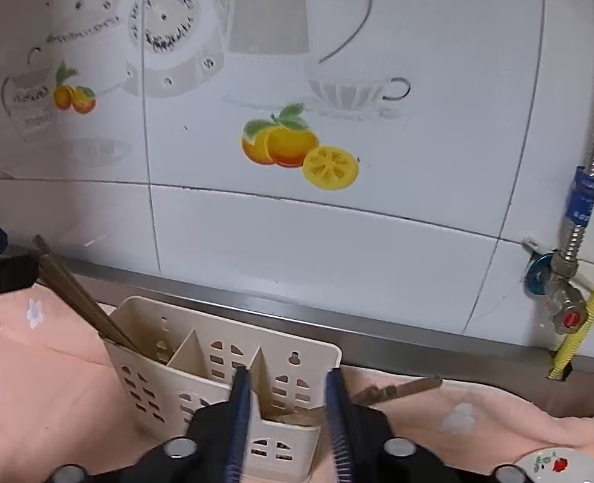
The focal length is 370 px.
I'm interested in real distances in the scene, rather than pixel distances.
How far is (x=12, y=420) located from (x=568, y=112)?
2.100ft

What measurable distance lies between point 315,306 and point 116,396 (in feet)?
0.835

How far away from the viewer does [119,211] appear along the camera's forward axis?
1.220 feet

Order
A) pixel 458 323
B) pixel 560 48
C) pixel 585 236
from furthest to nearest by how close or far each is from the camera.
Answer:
pixel 458 323 > pixel 585 236 > pixel 560 48

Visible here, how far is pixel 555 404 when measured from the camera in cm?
31.4

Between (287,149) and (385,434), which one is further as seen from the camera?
(287,149)

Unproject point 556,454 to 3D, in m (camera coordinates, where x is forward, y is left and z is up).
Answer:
(0.285, -0.292, -0.221)

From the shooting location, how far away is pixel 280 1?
24.8 cm

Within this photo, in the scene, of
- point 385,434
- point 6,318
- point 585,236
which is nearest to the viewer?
point 385,434

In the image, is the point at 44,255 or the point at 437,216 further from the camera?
the point at 437,216

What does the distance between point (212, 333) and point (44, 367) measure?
0.928ft

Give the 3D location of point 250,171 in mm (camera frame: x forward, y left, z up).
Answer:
(320, 40, 62)

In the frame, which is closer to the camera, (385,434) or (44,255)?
(385,434)

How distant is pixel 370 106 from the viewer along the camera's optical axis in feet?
0.896

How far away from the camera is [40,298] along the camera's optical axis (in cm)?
42.1

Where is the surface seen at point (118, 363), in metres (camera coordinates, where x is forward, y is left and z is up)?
(0.277, 0.151, -0.100)

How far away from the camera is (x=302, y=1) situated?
9.67 inches

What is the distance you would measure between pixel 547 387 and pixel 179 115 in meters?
0.459

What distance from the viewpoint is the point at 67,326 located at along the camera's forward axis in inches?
16.07

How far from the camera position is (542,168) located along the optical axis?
255 mm

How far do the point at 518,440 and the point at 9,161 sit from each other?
0.707 metres

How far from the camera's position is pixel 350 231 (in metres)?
0.324

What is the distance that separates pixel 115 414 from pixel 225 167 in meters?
0.291
